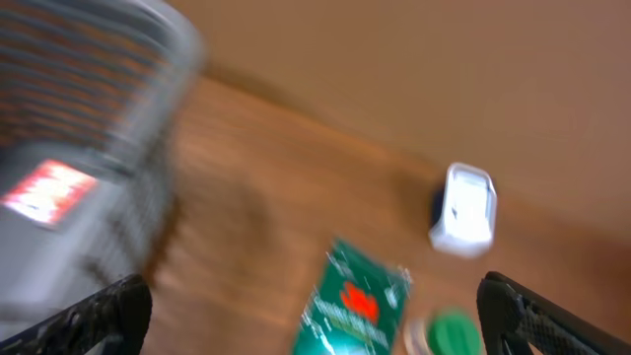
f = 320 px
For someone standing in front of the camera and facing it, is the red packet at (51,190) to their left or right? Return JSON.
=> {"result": "right"}
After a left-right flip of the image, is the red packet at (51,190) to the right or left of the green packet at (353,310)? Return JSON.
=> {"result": "right"}
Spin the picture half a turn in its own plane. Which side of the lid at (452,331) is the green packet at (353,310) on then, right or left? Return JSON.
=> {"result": "right"}
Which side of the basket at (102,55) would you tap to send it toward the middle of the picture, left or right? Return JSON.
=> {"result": "left"}
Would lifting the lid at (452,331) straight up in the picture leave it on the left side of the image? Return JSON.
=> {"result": "no"}
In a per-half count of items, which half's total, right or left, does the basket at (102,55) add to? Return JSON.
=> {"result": "left"}
